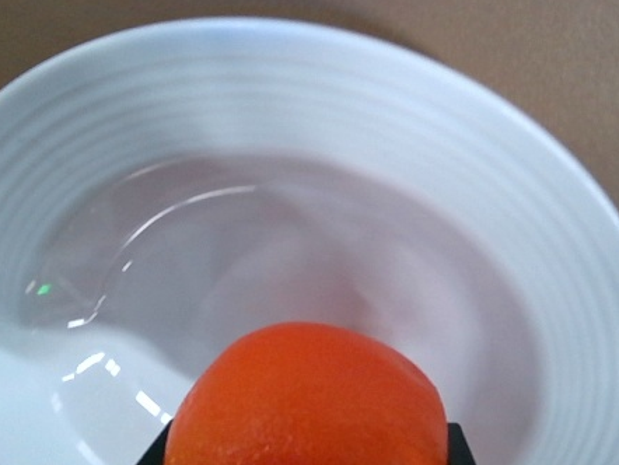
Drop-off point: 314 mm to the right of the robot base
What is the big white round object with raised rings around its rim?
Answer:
It is a white plate or shallow bowl.
What distance is the spot at x=363, y=432 from the camera at (centimetres)?
Answer:
11.8 cm
Find the distance between the plate at x=24, y=170 and the camera. I need it in centimetres.
Answer:
15.4 cm
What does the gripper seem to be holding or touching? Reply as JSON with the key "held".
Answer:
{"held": "round orange-red object"}
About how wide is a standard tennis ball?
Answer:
A standard tennis ball is about 6.7 centimetres across.
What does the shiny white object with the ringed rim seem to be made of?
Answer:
It seems to be made of glazed ceramic or a glossy hard plastic.
Where along the depth axis is the orange at x=305, y=454, counting from the camera (centimetres)?
Answer:
11.4 cm
How distant is the orange at x=305, y=454 from the plate at x=24, y=170 (centimetres)?
Answer:
10.8 cm
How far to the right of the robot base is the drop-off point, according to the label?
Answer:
314 mm
